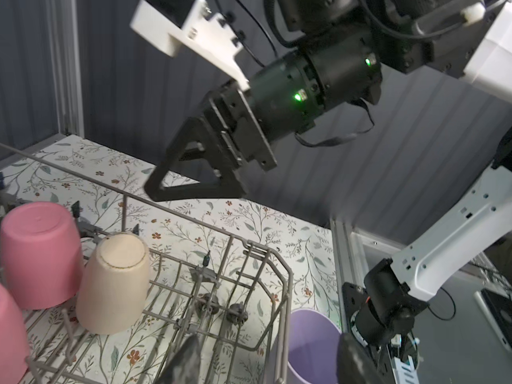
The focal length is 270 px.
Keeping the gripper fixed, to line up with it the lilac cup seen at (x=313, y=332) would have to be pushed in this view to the left.
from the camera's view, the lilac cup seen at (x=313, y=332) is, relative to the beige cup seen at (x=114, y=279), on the right.
